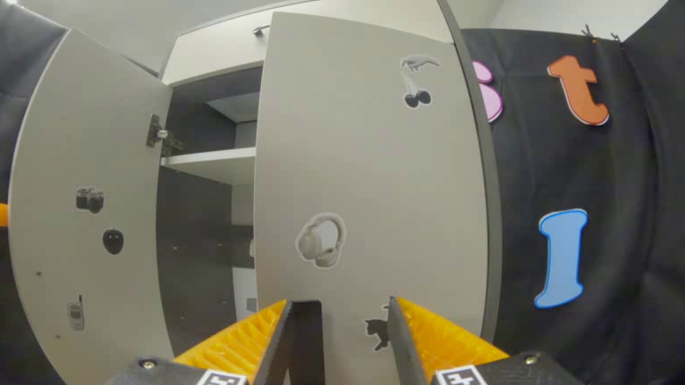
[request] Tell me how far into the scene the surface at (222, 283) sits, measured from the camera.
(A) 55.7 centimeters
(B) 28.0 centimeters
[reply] (A) 55.7 centimeters
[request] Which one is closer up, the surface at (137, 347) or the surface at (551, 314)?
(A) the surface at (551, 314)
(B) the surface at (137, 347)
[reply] (B) the surface at (137, 347)
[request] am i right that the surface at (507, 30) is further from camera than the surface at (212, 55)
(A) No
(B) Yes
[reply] (B) Yes
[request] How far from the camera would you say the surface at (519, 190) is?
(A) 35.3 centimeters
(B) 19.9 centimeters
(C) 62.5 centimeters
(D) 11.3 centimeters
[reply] (C) 62.5 centimeters
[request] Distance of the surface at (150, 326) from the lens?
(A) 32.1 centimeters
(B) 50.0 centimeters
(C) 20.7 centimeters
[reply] (A) 32.1 centimeters
